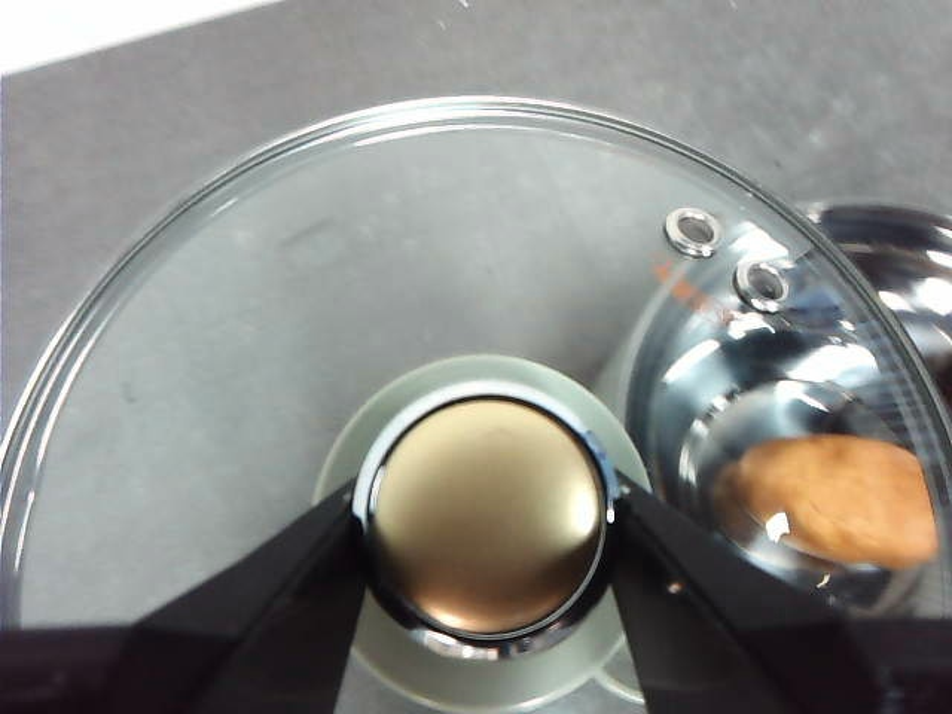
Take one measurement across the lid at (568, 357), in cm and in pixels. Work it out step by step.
Physical size ≈ 21.9 cm
Endpoints: (41, 364), (914, 353)
Size in the image = sqrt((914 - 41)^2 + (364 - 353)^2) = 873 px
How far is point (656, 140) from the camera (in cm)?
18.8
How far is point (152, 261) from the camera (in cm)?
16.7
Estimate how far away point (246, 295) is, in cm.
45.0
